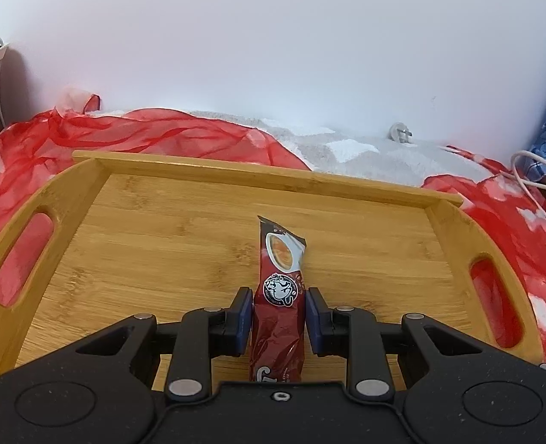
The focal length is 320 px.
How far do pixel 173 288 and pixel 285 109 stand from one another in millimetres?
340

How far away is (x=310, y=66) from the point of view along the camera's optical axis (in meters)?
0.40

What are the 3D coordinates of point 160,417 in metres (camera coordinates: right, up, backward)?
(-0.022, -0.038, -0.051)

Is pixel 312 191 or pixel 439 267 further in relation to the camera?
pixel 312 191

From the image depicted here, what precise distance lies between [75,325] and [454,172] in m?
0.45

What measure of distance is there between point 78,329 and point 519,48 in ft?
2.14

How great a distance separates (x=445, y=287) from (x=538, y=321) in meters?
0.11

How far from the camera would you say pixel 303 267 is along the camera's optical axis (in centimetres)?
21.1

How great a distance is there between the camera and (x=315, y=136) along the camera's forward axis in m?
0.41

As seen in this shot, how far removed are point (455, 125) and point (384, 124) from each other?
5.27 inches

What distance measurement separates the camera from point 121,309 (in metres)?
0.17

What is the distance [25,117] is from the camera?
16.10 inches

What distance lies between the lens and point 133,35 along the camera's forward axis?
1.162ft

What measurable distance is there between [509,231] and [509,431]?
35.1 centimetres

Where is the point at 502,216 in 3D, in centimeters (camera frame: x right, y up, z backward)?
(28.5, 0.6, -32.4)

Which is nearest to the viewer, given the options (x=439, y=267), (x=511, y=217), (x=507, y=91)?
(x=439, y=267)

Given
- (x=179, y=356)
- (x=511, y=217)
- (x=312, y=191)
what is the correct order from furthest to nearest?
1. (x=511, y=217)
2. (x=312, y=191)
3. (x=179, y=356)

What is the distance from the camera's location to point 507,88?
402 millimetres

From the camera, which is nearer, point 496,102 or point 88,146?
point 88,146

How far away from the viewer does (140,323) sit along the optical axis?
0.09m

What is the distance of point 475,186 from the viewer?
0.36 m

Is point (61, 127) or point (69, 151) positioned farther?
point (61, 127)

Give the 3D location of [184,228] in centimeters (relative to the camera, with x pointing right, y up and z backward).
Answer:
(-6.3, -0.5, -22.3)
